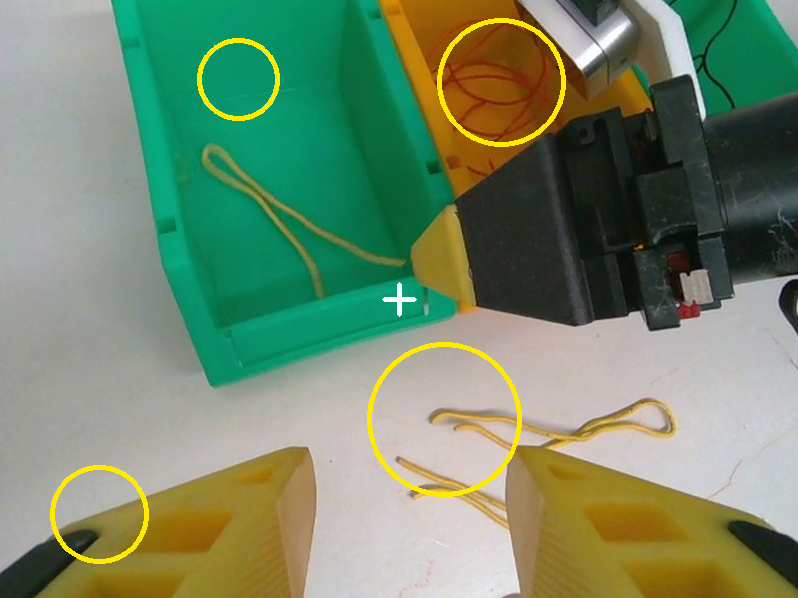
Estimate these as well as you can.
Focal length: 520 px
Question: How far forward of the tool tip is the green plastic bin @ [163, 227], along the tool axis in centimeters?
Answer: 11.8

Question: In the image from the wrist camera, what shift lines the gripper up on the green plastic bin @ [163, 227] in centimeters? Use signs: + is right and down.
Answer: -9.4, -0.4

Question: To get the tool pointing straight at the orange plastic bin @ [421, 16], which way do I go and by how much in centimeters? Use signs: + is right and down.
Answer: 0.8, -7.9

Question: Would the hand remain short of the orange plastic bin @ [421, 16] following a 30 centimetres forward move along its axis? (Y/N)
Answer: N.

